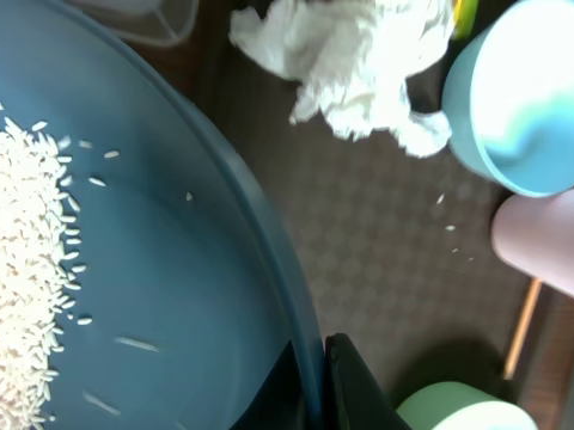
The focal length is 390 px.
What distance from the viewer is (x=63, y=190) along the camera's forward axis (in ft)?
0.458

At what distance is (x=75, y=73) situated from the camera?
0.117 m

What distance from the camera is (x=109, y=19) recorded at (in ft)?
0.671

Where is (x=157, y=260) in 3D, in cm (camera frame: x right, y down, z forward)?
(-4.2, 1.5, 13.1)

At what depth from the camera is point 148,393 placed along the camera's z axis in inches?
5.46

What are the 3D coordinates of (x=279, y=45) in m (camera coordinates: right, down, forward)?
(-0.004, -0.093, 0.214)

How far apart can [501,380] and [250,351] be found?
0.285 m

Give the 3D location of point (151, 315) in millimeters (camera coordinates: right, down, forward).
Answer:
(-46, 34, 136)

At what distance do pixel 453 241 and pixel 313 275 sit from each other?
0.358ft

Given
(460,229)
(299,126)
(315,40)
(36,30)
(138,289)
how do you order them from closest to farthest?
(36,30), (138,289), (315,40), (299,126), (460,229)

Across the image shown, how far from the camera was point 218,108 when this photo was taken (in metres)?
0.225

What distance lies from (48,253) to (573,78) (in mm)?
321

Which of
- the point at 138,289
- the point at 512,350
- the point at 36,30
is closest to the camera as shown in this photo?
the point at 36,30

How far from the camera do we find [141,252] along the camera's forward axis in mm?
133

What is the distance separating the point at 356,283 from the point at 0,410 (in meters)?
0.192

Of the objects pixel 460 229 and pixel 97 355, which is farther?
pixel 460 229

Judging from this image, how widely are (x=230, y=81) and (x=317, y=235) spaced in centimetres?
10.7

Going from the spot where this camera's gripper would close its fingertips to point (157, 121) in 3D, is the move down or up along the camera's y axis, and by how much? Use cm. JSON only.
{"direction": "up", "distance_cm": 6.1}

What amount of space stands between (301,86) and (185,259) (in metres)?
0.145

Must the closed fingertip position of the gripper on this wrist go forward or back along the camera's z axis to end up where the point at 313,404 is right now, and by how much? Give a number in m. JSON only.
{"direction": "back", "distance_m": 0.033}

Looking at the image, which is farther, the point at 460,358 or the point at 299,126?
the point at 460,358

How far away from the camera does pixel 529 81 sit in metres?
0.268

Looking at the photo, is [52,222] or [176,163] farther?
[52,222]

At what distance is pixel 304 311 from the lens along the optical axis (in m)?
0.077

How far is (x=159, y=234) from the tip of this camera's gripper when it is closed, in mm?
64

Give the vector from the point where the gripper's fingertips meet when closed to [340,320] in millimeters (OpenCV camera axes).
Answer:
(31, 38, 168)

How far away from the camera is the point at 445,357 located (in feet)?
0.951
